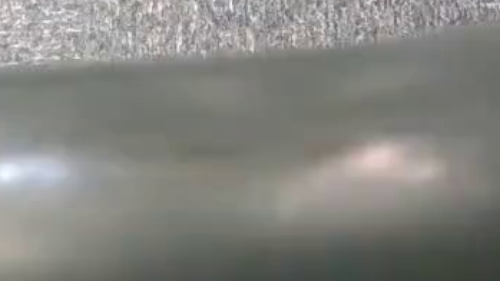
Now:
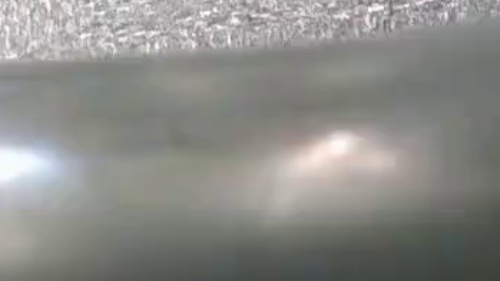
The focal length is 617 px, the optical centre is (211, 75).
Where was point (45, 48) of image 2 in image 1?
[50, 0]
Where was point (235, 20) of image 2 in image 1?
out of view
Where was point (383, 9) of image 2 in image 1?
out of view
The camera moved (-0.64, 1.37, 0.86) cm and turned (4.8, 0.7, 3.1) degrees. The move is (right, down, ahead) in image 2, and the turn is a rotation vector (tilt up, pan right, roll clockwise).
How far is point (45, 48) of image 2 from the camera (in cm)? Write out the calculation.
Match in image 1: (50, 0)
Lens distortion: small
Without the rotation = (50, 0) rotated by (-4.8, -0.7, -3.1) degrees = (41, 61)
Parallax in y = 61 - 48 = 13 px
Pixels from centre = 61 - 75 = -14 px
Depth = (focal length * move down - pixels from centre * move ahead) / parallax = (617 * 1.37 - (-14) * 0.86) / 13 = (845.29 - (-12.04)) / 13 = 857.33 / 13 = 65.9 cm
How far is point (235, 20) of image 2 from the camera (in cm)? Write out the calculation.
Match in image 1: out of view, so can't triangulate
Depth: about 55.2 cm
